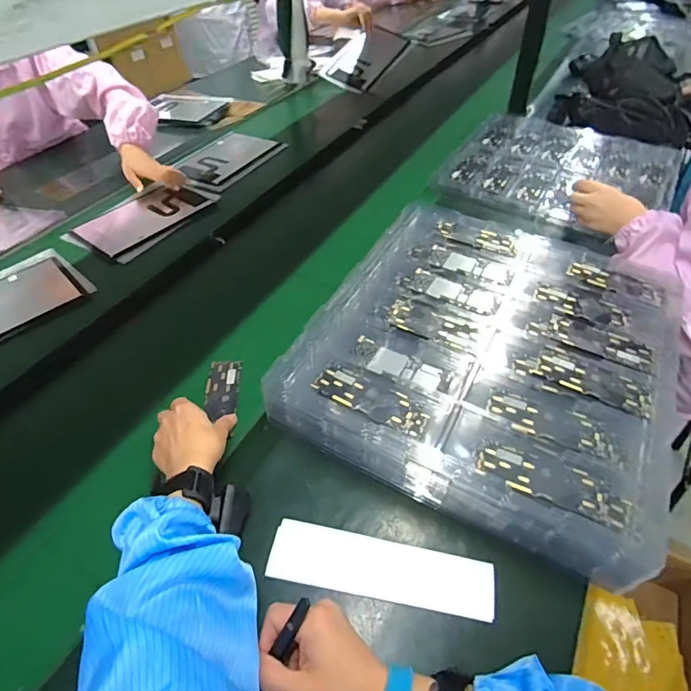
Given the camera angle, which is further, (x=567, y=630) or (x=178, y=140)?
(x=178, y=140)

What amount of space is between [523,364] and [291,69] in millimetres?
1321

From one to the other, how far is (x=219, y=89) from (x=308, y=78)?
129.2cm

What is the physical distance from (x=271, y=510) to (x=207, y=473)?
91 millimetres

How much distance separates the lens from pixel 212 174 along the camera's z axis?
40.47 inches

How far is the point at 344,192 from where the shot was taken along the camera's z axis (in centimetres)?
103.0

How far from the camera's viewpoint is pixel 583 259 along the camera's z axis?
66.9 cm

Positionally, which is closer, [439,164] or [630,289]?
[630,289]

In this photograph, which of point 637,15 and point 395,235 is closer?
point 395,235

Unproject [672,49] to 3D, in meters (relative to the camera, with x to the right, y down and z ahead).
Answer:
(1.456, -1.324, 2.012)

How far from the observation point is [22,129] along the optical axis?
1164 mm

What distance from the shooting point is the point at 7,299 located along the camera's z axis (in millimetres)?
751

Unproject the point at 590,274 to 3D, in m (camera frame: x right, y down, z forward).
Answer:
(0.352, -0.103, 0.648)

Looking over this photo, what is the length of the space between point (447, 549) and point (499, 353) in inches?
9.16

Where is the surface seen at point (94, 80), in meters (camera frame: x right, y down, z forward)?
(-0.586, -0.621, 1.054)

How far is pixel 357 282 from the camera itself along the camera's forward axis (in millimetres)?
628

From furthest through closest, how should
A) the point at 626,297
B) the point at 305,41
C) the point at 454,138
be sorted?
the point at 305,41, the point at 454,138, the point at 626,297

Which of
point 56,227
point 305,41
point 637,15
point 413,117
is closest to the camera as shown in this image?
point 56,227

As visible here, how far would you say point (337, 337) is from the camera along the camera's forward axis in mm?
562

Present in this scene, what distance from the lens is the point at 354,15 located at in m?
1.492

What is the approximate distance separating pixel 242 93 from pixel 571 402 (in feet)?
8.727

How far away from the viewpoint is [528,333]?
1.872 ft

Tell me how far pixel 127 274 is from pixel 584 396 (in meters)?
0.735
